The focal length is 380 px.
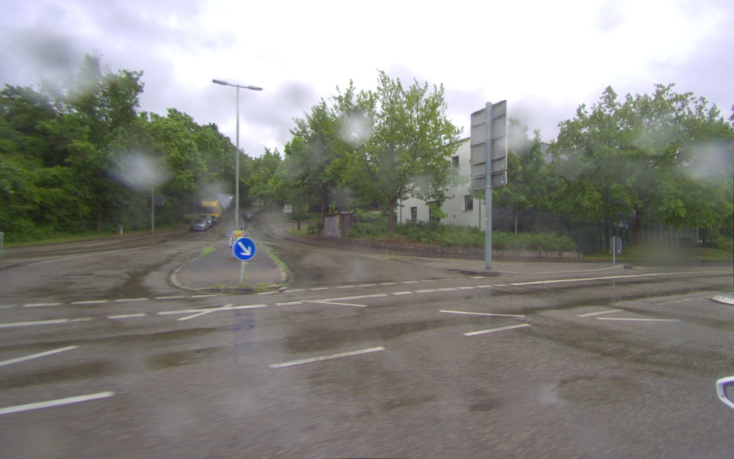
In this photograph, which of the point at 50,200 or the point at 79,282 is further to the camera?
the point at 50,200

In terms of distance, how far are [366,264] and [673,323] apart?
10707mm

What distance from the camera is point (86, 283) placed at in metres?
9.59

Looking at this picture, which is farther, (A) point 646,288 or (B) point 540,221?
(B) point 540,221

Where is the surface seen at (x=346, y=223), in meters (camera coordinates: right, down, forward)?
(-2.18, -0.82, 35.64)

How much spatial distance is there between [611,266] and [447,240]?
12.9 metres

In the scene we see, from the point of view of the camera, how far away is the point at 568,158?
89.4 feet

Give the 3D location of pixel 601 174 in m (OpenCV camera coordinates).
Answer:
(16.30, -3.89, 26.46)

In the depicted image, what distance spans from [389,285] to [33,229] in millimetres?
26455

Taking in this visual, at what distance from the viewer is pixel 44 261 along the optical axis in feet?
44.6

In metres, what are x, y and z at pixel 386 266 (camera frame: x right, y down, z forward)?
(0.67, 1.30, 14.87)

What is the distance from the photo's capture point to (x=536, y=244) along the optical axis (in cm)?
2633

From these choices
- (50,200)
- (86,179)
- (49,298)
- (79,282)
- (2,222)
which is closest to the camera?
(49,298)

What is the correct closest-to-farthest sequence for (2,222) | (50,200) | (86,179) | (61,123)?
(2,222), (50,200), (61,123), (86,179)

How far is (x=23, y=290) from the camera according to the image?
8374 millimetres

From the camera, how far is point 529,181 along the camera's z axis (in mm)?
26938

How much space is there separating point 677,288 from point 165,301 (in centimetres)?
1232

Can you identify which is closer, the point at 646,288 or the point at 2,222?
the point at 646,288

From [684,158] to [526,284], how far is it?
27.8 m

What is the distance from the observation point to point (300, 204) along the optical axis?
1971 inches

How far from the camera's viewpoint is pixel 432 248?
90.3ft

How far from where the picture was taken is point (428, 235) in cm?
2998

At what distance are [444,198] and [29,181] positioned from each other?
31537mm
